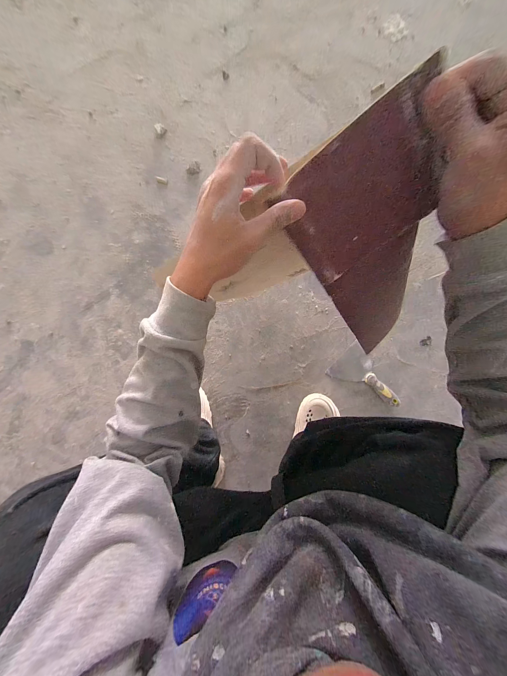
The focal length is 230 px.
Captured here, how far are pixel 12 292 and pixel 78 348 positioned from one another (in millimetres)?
224

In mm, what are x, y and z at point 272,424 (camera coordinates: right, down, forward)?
(51, 237, 622)

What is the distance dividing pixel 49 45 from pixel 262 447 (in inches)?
48.85

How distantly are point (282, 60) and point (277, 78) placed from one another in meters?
0.05

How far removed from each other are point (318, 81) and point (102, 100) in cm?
59.8

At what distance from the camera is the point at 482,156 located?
15.9 cm

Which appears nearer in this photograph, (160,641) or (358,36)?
(160,641)

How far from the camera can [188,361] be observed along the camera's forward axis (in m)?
0.24

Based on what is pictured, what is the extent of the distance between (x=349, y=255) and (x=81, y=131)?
83.4 cm

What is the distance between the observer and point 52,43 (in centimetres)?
62.2

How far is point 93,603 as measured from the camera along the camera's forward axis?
14.8cm

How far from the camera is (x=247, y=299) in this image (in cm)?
62.3

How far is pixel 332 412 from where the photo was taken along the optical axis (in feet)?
1.88

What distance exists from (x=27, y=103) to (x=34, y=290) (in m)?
0.51

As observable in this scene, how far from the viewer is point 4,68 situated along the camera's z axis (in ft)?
2.04

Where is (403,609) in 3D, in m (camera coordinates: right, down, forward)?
(0.095, 0.172, 0.144)

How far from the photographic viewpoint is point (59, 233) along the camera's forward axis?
24.23 inches

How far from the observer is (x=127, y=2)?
628mm

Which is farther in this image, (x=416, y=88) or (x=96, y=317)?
(x=96, y=317)

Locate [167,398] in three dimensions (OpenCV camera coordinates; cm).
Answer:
(-8.9, 6.3, 23.9)
